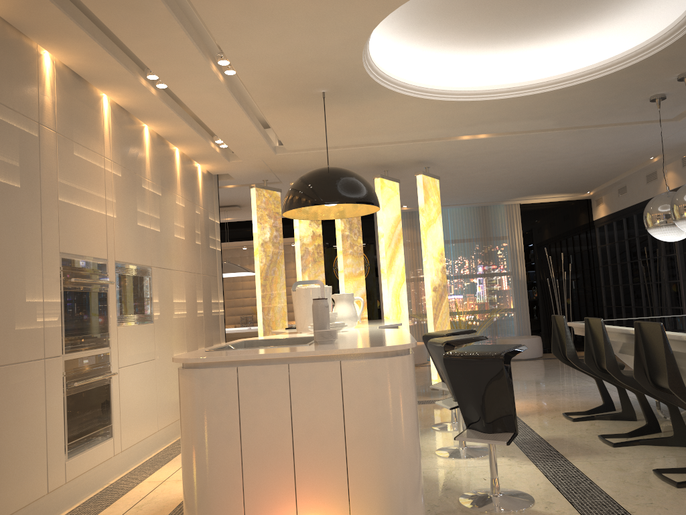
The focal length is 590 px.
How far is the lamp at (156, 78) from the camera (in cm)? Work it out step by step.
Edges: (145, 69), (165, 88)
True size ≈ 19.2 cm
Apparent size = √((165 - 145)² + (88 - 69)²) = 28 px
Depth = focal length · true size / apparent size = 590 · 19.2 / 28 = 404.6 cm
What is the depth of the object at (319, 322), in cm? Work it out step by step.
Edges: (315, 298), (317, 340)
True size ≈ 20.2 cm
Apparent size = √((317 - 315)² + (340 - 298)²) = 42 px
Depth = focal length · true size / apparent size = 590 · 20.2 / 42 = 283.8 cm
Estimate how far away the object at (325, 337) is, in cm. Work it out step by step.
Edges: (313, 337), (337, 335)
True size ≈ 10.9 cm
Apparent size = √((337 - 313)² + (337 - 335)²) = 24 px
Depth = focal length · true size / apparent size = 590 · 10.9 / 24 = 268.0 cm
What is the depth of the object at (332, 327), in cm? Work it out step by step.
Edges: (307, 328), (348, 326)
True size ≈ 26.3 cm
Apparent size = √((348 - 307)² + (328 - 326)²) = 41 px
Depth = focal length · true size / apparent size = 590 · 26.3 / 41 = 378.5 cm
